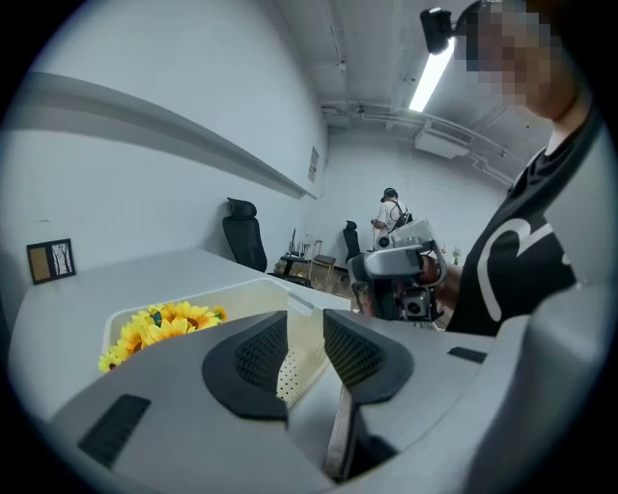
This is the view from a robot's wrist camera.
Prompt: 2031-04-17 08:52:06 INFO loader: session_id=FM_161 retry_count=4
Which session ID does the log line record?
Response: FM_161

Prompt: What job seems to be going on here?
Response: Handling objects with hand-held grippers

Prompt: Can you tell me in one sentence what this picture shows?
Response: A wide fisheye view from a gripper in a white-walled room shows its dark textured jaws in front of a pale bin with yellow flowers, with a person holding a similar device on the right and another person in the background.

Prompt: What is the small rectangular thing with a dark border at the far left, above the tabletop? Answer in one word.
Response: Frame

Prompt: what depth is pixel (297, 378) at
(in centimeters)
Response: 23 centimeters.

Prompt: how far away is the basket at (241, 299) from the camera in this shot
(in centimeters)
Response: 33 centimeters.

